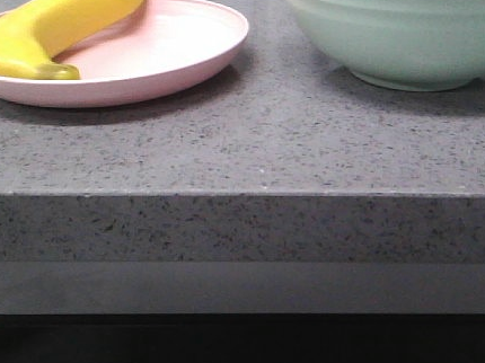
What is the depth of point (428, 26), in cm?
28.8
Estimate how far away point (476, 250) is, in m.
0.262
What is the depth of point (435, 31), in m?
0.289
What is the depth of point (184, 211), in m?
0.254
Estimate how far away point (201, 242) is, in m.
0.261
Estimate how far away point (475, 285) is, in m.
0.296
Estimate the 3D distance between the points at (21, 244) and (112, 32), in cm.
23.7
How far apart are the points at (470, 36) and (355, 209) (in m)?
0.114
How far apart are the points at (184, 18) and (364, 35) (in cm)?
20.6
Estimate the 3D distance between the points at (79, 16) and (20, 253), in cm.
19.2
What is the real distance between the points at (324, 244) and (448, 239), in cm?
5.8
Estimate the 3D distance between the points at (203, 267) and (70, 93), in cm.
11.7
